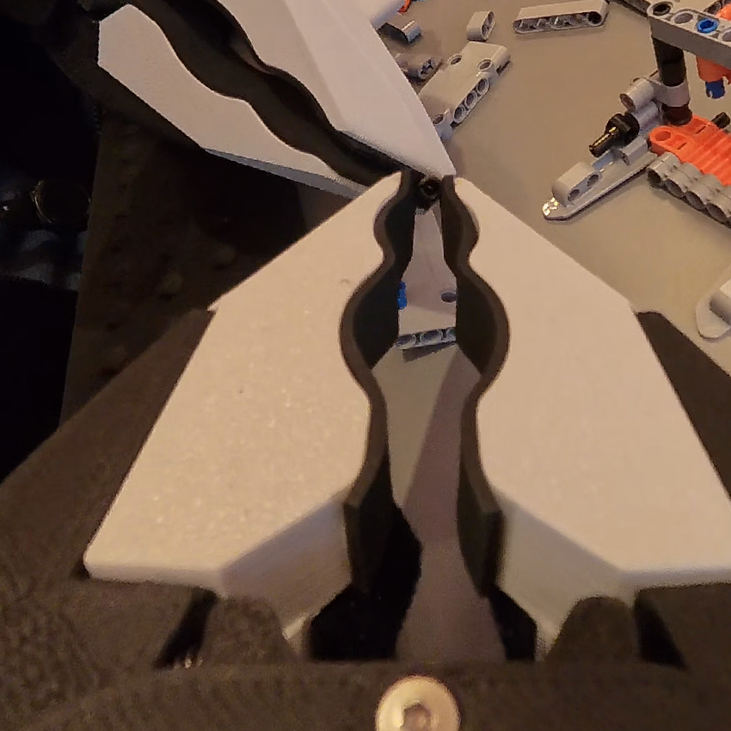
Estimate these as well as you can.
- Tell me the distance between the camera and pixel column 304, row 594. Give it in centimetres. Just the number.
= 7.6
- distance camera pixel column 99, row 213
Give it in centimetres. Just the number.
= 31.6
- what depth is pixel column 521, row 572 at
Give it in centimetres. Just the number.
= 7.5
- closest to cam between pixel column 429, row 14 and pixel column 228, row 486?
= pixel column 228, row 486
- How much distance separates the camera from pixel column 201, row 105, in centimetres? Just the number.
= 17.0
- how far pixel column 99, row 213 from pixel column 201, row 105
Give it in centimetres. Just the number.
= 16.5
